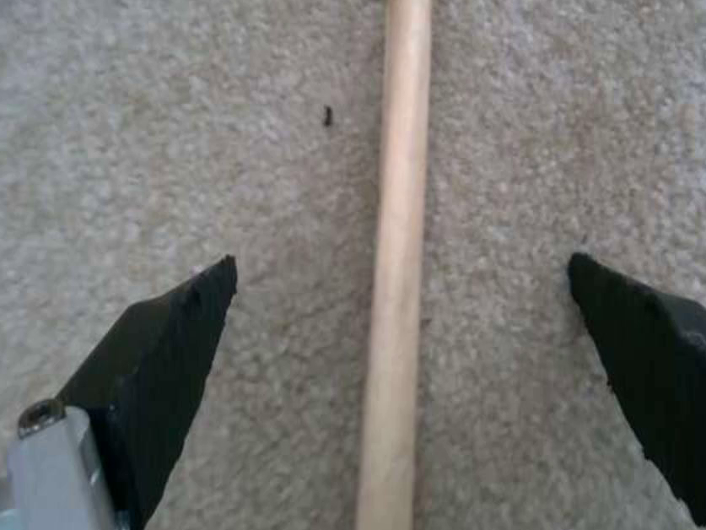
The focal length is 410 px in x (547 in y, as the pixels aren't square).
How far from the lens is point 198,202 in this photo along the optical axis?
0.450 ft

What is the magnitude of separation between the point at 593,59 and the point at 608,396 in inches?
3.31

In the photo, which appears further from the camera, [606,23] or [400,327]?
[606,23]

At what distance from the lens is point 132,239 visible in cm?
13.6

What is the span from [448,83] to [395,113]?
0.03 metres

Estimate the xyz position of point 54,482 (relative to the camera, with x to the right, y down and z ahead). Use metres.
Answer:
(-0.045, 0.025, 0.064)

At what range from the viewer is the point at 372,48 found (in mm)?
146

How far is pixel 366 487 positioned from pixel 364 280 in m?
0.04

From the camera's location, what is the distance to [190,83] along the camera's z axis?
0.492 ft

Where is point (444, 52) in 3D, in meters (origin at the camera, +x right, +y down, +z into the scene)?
(0.032, -0.055, 0.142)

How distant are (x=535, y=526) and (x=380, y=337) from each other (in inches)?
2.11

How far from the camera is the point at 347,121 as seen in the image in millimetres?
139

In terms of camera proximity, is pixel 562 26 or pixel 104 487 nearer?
pixel 104 487

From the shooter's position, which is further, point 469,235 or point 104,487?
point 469,235

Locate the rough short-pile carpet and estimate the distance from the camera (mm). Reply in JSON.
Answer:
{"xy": [178, 138], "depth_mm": 144}

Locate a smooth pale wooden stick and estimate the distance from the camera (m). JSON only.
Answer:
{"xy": [396, 248], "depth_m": 0.115}

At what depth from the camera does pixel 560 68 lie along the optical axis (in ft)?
0.45

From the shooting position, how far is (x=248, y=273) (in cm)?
12.9

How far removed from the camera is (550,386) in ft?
0.36
